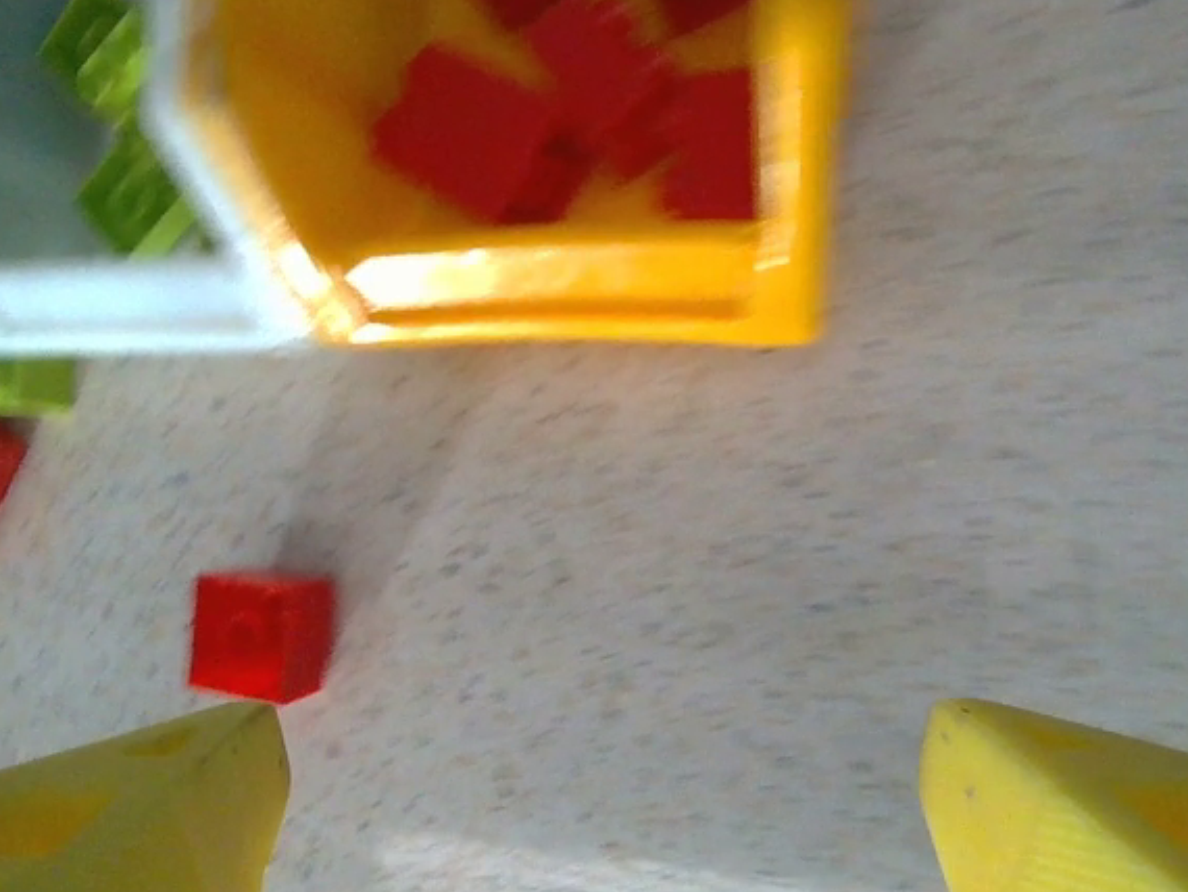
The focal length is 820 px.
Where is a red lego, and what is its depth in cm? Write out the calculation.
Position in the image: (263, 628)
Opposite edges: (194, 631), (332, 642)
Apparent size = sqrt((332 - 194)^2 + (642 - 631)^2) = 138 px
True size: about 3.6 cm
Depth = focal length * true size / apparent size = 820 * 3.6 / 138 = 21.4 cm
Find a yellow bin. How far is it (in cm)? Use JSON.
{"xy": [286, 30], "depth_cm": 17.1}
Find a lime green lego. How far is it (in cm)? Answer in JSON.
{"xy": [36, 388], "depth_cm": 25.5}
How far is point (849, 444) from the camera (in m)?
0.19
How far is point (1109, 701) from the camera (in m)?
0.17
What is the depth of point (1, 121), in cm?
23.4
